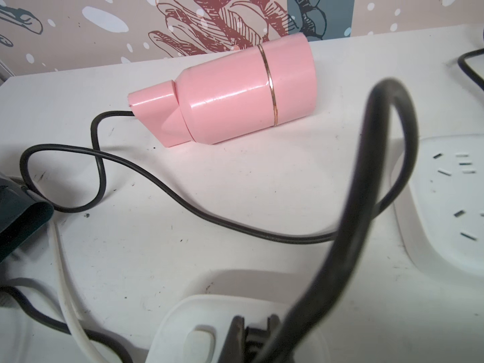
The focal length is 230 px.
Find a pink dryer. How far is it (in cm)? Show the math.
Pixel: (232, 90)
Endpoints: (143, 124), (315, 70)
Size in pixels = √((315 − 143)² + (124 − 70)²) = 180 px
Physical size ≈ 15.5 cm
Distance from the camera = focal length × physical size ÷ size in pixels = 230 × 15.5 ÷ 180 = 19.8 cm
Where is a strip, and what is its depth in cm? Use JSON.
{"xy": [179, 314], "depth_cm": 13.0}
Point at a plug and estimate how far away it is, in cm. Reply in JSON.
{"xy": [251, 343], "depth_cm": 8.3}
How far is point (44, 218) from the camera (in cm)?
19.3
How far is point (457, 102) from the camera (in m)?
0.215
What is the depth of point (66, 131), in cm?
29.5
